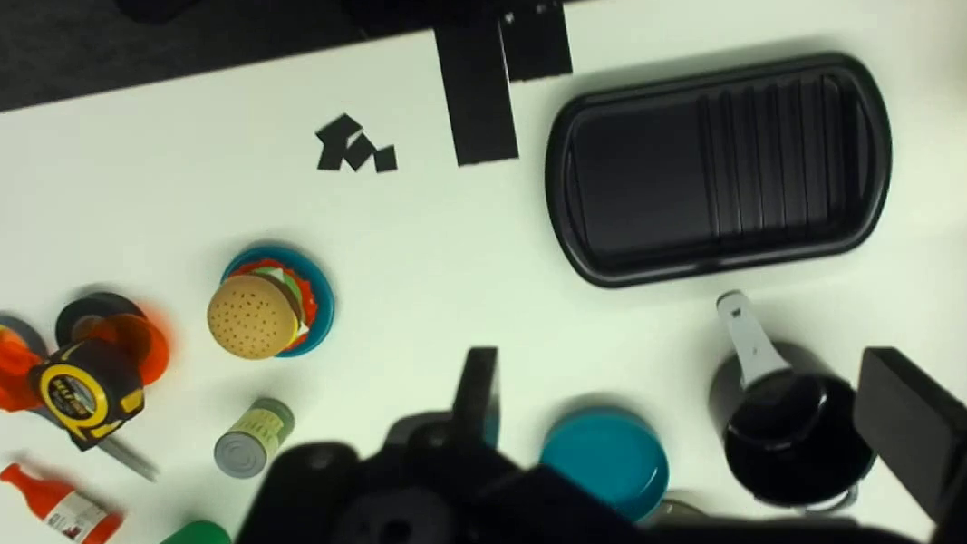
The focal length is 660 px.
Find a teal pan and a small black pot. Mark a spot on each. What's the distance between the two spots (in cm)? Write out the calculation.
Teal pan: at (610, 461), depth ≈ 60.0 cm
Small black pot: at (797, 441), depth ≈ 57.6 cm
Difference in the image plane ≈ 16.2 cm
Depth difference = 60.0 - 57.6 = 2.4 cm
Total distance = √(difference in the image plane² + depth difference²) = √(16.2² + 2.4²) = 16.4 cm
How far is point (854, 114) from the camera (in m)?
0.50
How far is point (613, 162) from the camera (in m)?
0.52
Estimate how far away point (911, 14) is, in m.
0.49
